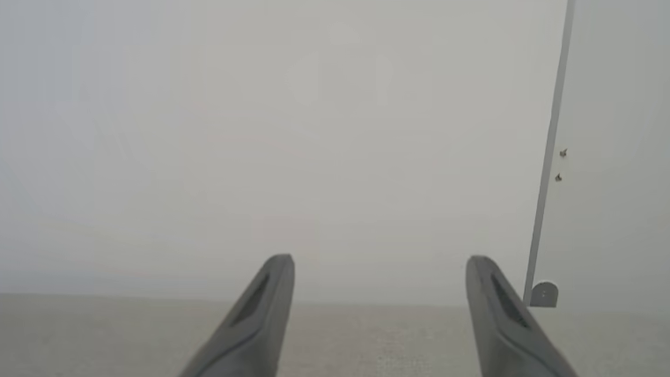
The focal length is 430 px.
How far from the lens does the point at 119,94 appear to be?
23.72 inches

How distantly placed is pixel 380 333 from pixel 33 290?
613mm

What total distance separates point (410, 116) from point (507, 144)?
133 mm

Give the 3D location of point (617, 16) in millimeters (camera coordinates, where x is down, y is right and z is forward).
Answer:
(-223, 364, 539)

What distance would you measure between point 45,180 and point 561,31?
0.719 m

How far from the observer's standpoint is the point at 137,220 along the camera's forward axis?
65.5 cm

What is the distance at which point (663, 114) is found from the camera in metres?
0.570

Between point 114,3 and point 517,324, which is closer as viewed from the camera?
point 517,324

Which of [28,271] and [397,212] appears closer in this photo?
[397,212]

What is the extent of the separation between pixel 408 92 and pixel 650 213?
422mm

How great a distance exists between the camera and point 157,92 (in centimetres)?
59.6

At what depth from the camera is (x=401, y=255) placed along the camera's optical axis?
2.045ft

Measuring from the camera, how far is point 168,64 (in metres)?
0.584

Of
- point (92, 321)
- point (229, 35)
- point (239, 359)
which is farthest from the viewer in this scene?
point (229, 35)

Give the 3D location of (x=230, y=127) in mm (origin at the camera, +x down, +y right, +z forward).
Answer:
(-80, -137, 598)

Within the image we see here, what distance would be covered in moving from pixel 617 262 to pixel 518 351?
0.714 m

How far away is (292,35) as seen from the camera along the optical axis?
0.555 meters

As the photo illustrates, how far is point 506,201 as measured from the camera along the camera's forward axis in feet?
1.899

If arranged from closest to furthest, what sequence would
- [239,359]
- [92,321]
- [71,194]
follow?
[239,359]
[92,321]
[71,194]

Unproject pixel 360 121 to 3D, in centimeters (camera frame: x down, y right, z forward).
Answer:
(-8.7, 3.4, 57.4)

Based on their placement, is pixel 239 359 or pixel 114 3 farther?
pixel 114 3

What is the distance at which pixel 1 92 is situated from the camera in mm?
623
